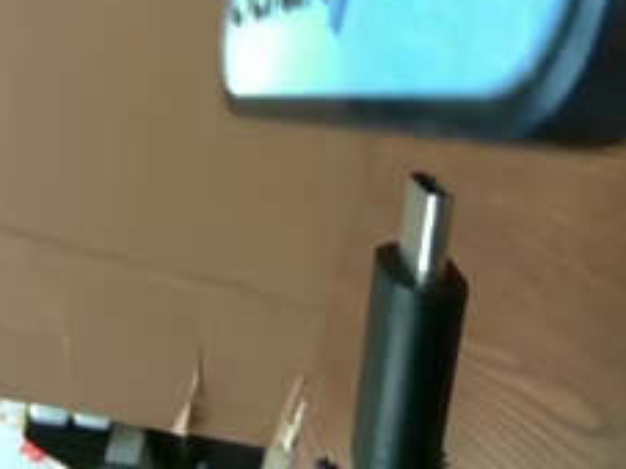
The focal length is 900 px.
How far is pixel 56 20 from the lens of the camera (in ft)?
2.603

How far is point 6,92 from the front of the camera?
0.796 m

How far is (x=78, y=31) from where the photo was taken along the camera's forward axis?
79.9 centimetres

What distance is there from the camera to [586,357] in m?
0.483

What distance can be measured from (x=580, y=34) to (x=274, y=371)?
34.95 inches

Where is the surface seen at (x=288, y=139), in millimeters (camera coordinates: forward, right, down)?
(866, -21, -92)

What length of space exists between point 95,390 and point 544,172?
0.499 meters

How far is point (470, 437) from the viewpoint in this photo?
1.916ft

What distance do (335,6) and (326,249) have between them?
32.76 inches

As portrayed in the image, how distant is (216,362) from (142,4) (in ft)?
1.134

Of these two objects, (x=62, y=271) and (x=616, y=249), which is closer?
(x=616, y=249)

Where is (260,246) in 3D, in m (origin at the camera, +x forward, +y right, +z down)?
(0.878, -0.048, 0.011)

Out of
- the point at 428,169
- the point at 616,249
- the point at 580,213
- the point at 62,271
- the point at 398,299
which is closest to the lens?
the point at 398,299

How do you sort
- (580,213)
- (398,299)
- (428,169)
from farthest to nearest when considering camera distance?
1. (428,169)
2. (580,213)
3. (398,299)

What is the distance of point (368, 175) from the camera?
35.21 inches

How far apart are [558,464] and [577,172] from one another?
0.567ft

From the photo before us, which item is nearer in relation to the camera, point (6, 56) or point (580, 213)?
point (580, 213)

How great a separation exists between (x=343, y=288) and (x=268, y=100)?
80.8cm

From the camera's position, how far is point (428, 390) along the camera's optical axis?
0.081 metres

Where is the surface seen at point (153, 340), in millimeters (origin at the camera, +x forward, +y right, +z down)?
(873, -148, 99)

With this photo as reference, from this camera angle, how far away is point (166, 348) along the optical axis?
87.7 cm

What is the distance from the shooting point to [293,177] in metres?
0.875
